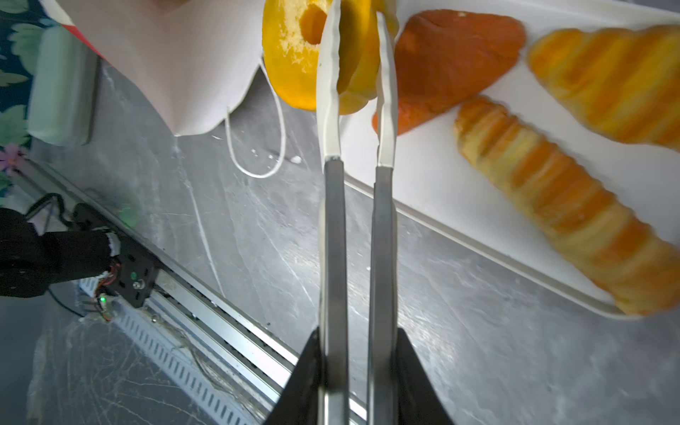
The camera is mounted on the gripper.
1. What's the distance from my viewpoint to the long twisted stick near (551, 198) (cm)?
Approximately 18.6 cm
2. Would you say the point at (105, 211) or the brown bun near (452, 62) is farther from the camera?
The point at (105, 211)
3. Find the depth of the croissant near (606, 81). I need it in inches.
Approximately 6.7 in
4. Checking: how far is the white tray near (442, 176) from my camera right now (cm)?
Approximately 23.8 cm
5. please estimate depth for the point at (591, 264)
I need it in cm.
Approximately 18.4 cm
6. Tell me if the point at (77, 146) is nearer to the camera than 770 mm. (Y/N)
Y
